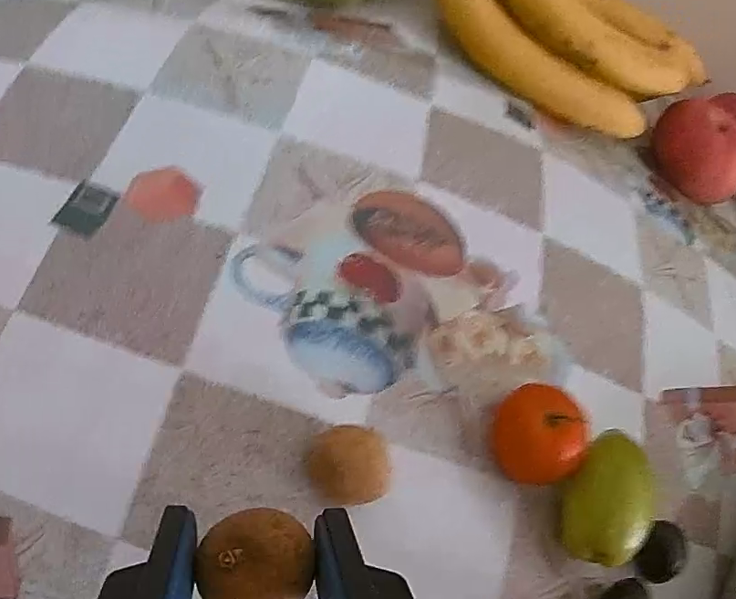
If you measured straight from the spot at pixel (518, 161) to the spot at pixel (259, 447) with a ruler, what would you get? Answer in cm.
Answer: 20.5 cm
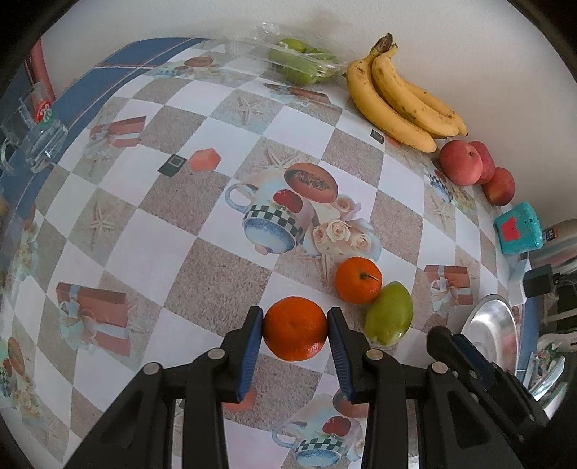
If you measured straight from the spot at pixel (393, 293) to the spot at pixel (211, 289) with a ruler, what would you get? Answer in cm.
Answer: 13.8 cm
